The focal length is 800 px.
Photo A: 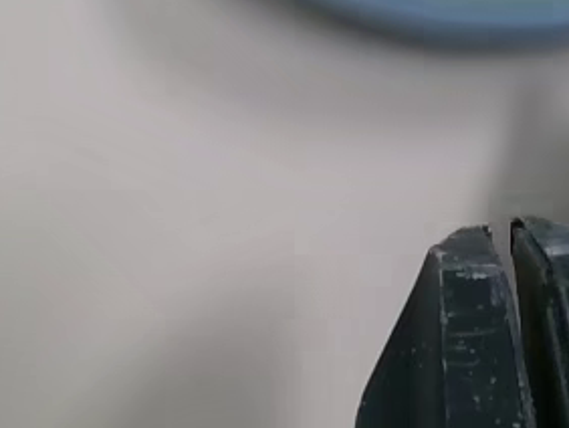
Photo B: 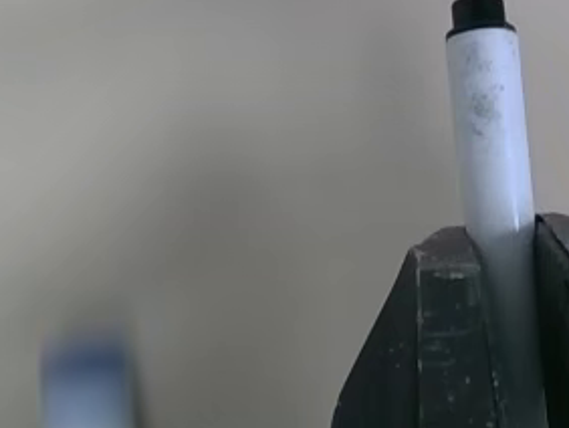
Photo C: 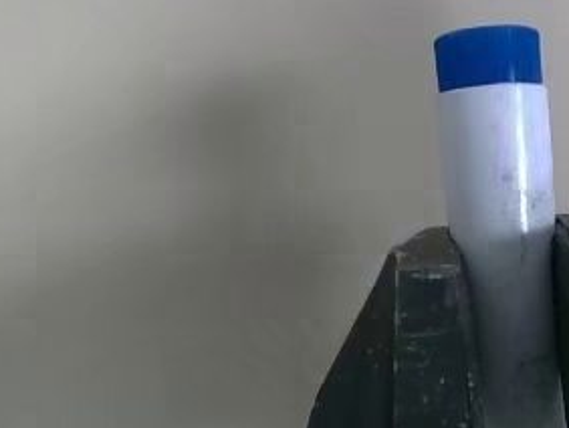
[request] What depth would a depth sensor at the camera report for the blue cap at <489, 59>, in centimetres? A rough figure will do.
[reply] 9 centimetres.
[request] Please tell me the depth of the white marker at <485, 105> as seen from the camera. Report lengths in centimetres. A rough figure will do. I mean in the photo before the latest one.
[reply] 9 centimetres.
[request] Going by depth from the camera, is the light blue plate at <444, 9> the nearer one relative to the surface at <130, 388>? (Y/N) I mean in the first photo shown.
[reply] N.
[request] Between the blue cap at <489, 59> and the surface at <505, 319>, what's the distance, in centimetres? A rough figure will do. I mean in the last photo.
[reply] 3 centimetres.
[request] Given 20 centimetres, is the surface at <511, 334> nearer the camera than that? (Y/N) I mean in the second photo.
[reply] Y.
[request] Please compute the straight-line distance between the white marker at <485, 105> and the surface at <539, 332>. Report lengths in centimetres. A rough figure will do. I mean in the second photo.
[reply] 3 centimetres.
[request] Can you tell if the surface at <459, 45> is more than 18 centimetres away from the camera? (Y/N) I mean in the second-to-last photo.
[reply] N.
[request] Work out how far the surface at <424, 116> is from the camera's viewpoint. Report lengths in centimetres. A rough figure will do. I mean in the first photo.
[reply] 20 centimetres.
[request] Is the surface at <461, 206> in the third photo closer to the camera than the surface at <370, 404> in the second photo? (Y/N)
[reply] N.
